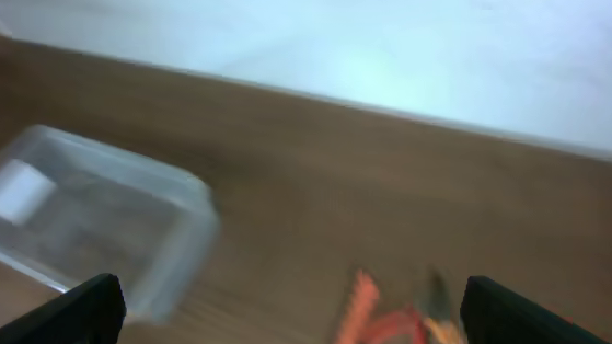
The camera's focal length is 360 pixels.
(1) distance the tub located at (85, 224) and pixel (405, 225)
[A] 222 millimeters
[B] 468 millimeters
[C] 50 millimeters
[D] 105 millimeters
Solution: [B] 468 millimeters
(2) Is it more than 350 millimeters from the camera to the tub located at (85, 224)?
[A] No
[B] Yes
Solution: [B] Yes
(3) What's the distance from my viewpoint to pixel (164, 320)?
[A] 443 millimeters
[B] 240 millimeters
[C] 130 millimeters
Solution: [A] 443 millimeters
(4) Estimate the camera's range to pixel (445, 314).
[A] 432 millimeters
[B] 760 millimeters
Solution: [A] 432 millimeters
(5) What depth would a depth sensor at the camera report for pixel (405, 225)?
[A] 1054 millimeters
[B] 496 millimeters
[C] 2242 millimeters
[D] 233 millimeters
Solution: [B] 496 millimeters
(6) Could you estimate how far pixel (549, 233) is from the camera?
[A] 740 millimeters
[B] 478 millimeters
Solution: [B] 478 millimeters
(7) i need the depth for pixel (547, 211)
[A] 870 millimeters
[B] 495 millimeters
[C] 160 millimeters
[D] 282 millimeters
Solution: [B] 495 millimeters
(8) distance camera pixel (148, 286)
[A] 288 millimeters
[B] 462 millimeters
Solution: [B] 462 millimeters
